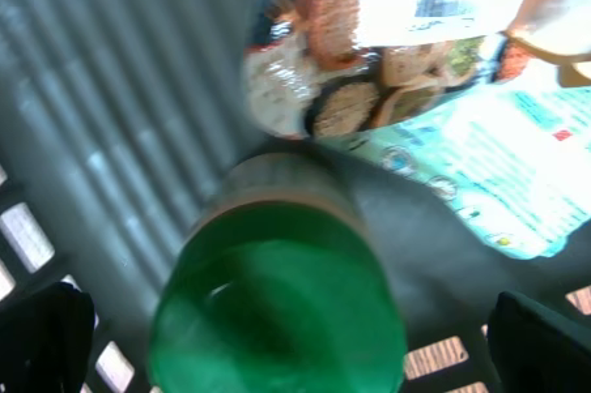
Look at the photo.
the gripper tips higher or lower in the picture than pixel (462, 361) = Higher.
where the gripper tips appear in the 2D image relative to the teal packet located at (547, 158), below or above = Below.
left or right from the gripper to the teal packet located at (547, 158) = Right.
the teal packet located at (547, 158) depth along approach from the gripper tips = 60mm.
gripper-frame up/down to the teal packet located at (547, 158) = Up by 8mm.
